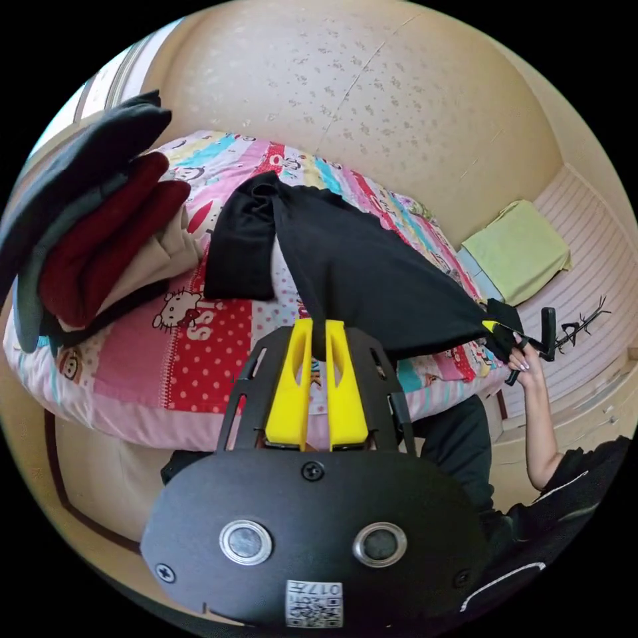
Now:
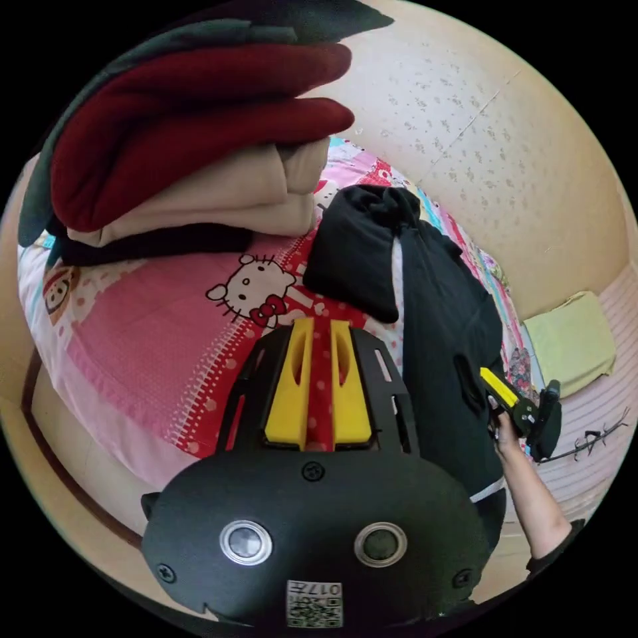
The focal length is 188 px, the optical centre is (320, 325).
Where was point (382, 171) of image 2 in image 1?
[274, 157]
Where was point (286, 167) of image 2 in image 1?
[163, 244]
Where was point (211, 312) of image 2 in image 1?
[158, 334]
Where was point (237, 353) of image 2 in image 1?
[179, 350]
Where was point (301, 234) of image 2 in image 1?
[196, 265]
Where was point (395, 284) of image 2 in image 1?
[274, 268]
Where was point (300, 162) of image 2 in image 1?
[168, 237]
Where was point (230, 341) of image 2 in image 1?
[172, 344]
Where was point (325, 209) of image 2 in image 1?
[212, 232]
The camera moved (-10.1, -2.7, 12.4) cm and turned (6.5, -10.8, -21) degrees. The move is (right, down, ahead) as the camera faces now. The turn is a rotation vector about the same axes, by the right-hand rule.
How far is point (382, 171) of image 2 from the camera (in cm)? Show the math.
Same point in image 1: (274, 157)
Lens distortion: too large to triangulate
Depth ~ 80.0 cm
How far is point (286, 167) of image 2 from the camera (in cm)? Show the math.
Same point in image 1: (163, 244)
Lens distortion: too large to triangulate
Depth ~ 12.2 cm
